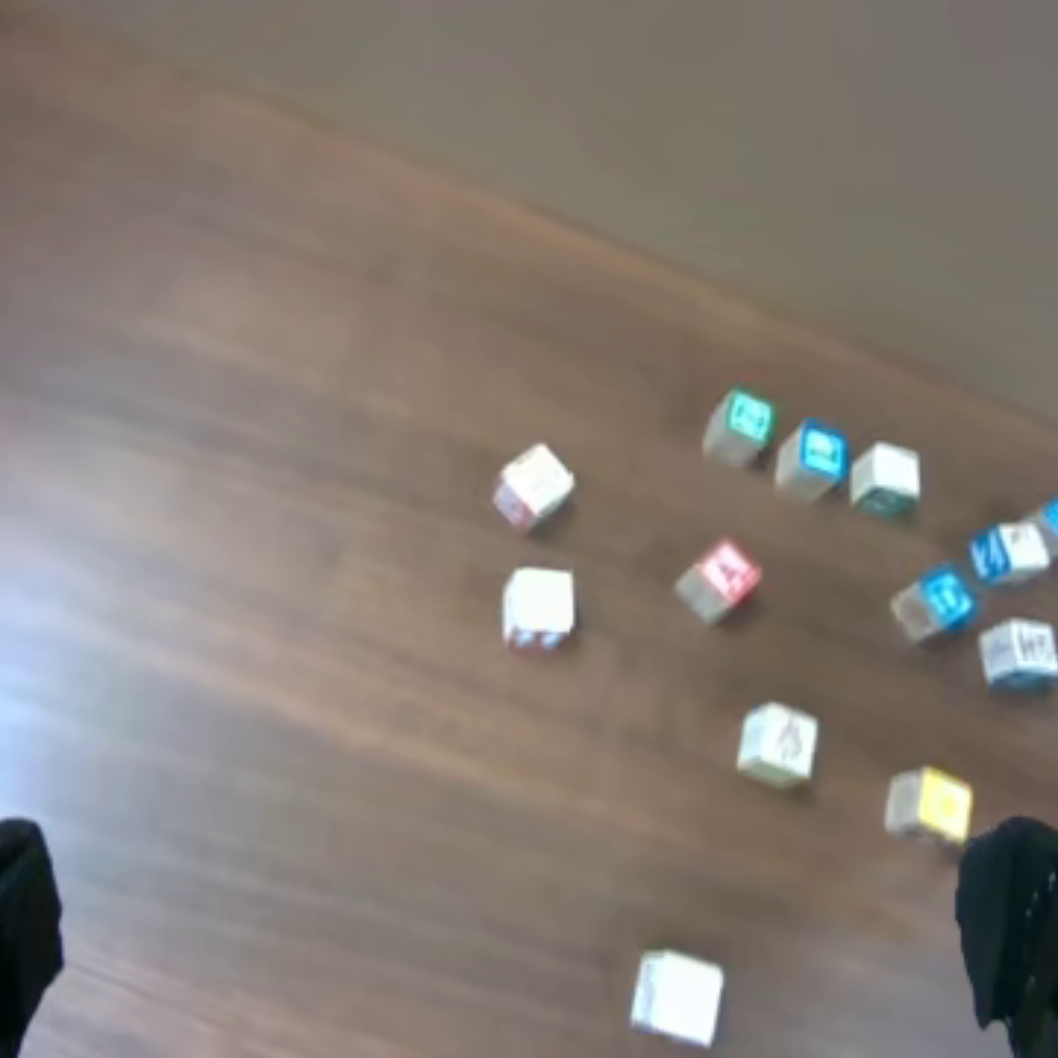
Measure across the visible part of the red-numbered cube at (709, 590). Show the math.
True size ≈ 4.2 cm
Edges: (691, 609), (743, 557)
Size in the image = √((743 - 691)² + (609 - 557)²) = 74 px
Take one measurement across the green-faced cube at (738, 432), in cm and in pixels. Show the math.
True size ≈ 4.3 cm
Edges: (725, 459), (756, 396)
Size in the image = √((756 - 725)² + (459 - 396)²) = 70 px
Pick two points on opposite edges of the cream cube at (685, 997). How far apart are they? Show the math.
True size ≈ 3.7 cm
Edges: (635, 985), (718, 1006)
Size in the image = √((718 - 635)² + (1006 - 985)²) = 86 px
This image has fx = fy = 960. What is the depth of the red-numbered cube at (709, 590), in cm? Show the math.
Distance = focal length · true size / size in the image = 960 · 4.2 / 74 = 54.5 cm
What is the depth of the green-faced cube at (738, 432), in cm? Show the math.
Distance = focal length · true size / size in the image = 960 · 4.3 / 70 = 59.0 cm
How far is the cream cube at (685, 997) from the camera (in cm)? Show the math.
Distance = focal length · true size / size in the image = 960 · 3.7 / 86 = 41.3 cm
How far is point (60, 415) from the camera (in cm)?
50.2
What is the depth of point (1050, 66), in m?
0.479
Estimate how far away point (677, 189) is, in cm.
60.6
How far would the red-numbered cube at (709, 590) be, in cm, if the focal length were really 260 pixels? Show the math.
Distance = focal length · true size / size in the image = 260 · 4.2 / 74 = 14.8 cm
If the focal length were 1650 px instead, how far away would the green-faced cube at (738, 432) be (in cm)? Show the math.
Distance = focal length · true size / size in the image = 1650 · 4.3 / 70 = 101.4 cm
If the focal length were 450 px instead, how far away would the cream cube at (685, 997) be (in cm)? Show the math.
Distance = focal length · true size / size in the image = 450 · 3.7 / 86 = 19.4 cm
